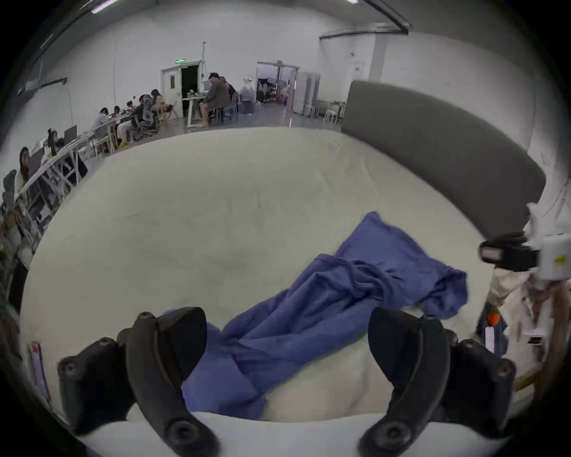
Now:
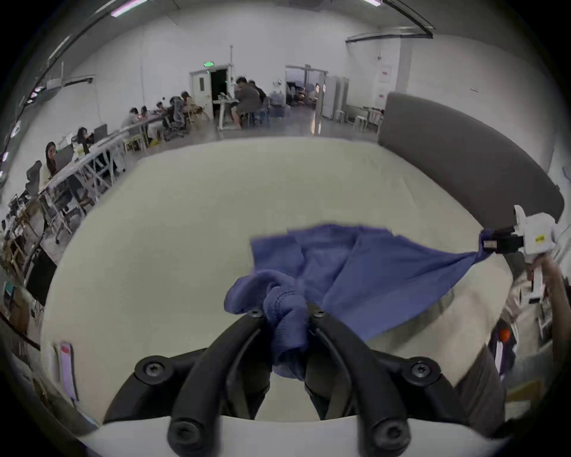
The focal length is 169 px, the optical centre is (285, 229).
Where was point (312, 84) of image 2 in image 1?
[284, 81]
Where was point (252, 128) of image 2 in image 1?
[220, 125]
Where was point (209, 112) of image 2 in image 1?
[178, 110]
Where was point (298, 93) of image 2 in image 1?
[270, 90]
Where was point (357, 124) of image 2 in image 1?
[327, 119]
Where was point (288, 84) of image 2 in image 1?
[260, 81]
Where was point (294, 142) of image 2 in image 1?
[252, 131]
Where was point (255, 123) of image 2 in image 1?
[223, 120]
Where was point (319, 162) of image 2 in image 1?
[272, 147]
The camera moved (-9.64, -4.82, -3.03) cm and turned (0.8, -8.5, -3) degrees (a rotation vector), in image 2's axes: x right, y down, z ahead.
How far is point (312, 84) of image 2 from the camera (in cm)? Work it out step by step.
In image 1: (284, 81)
Lens distortion: too large to triangulate
Estimated depth: about 540.9 cm
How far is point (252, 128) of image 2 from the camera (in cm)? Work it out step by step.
In image 1: (220, 125)
Lens distortion: too large to triangulate
Estimated depth: about 369.2 cm
